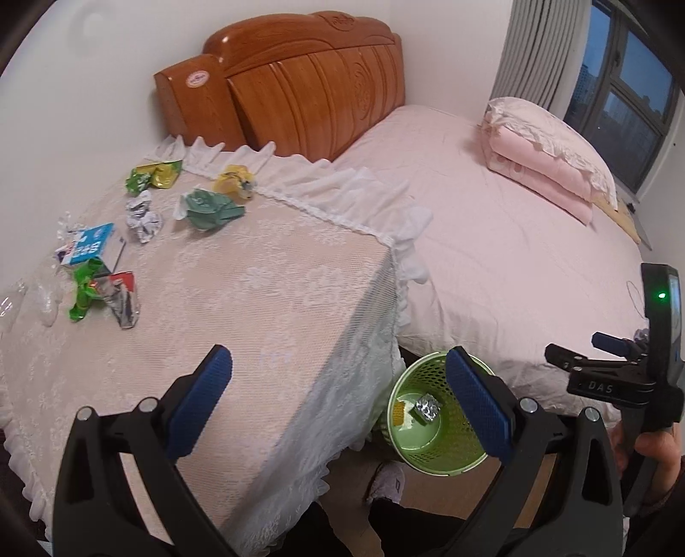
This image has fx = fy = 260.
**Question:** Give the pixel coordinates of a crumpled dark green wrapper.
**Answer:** [210, 208]

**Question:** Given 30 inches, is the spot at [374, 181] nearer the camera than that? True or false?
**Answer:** True.

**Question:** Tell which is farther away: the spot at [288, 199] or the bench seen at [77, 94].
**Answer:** I'd need a view that shows the bench, and this one doesn't.

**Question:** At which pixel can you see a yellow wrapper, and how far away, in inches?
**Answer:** [233, 182], 12.5 inches

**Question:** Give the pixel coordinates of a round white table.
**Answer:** The camera can't see the round white table from here.

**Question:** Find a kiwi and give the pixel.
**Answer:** I can't find the kiwi in this picture.

